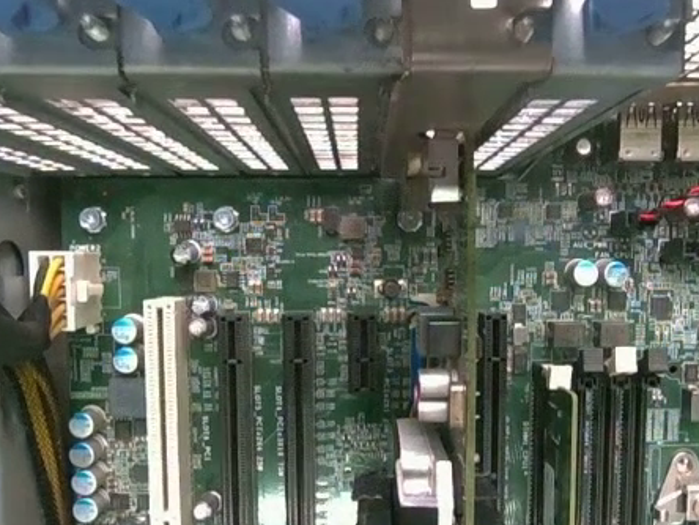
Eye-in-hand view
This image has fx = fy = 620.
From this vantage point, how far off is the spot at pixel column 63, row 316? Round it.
0.18 m.
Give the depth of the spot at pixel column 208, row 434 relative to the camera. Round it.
0.20 m.
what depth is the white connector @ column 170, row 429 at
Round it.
0.19 m.
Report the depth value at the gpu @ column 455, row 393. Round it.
0.13 m.
